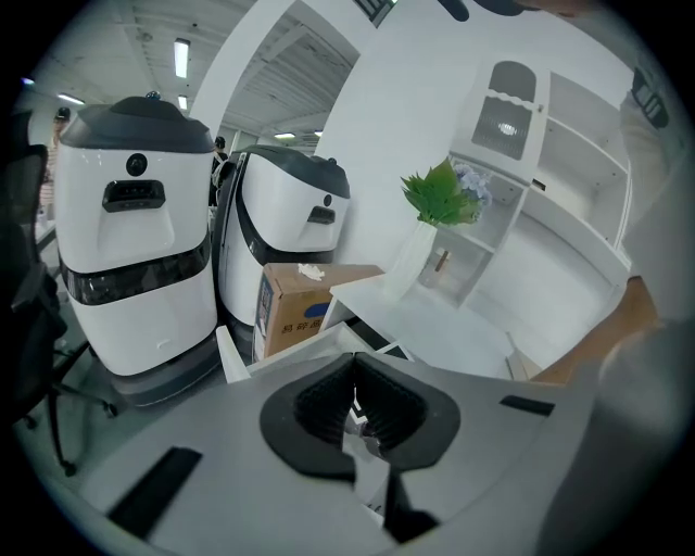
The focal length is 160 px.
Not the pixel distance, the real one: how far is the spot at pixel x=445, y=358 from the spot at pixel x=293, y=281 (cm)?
42.7
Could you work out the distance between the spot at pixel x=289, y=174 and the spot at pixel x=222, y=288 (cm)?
66.6
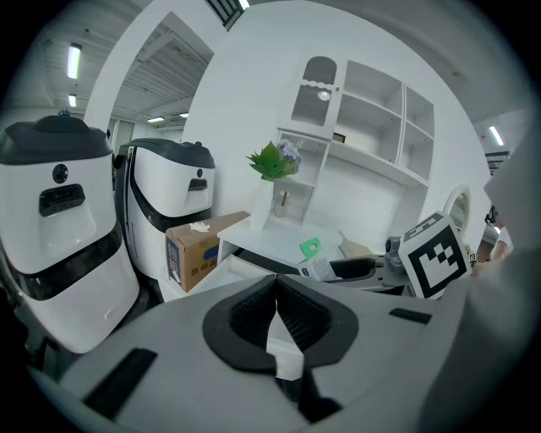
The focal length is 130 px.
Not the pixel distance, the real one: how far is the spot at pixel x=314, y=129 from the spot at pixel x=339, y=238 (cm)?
63.1
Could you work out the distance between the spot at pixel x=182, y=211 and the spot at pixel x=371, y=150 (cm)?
129.2
